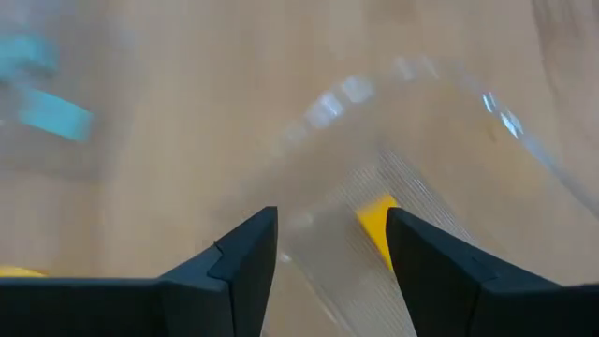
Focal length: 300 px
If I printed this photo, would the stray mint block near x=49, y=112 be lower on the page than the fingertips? nope
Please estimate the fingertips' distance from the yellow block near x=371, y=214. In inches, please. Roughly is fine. 6 in
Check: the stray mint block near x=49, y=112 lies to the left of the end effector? yep
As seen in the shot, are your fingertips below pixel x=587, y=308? nope
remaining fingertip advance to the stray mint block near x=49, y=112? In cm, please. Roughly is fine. 19 cm
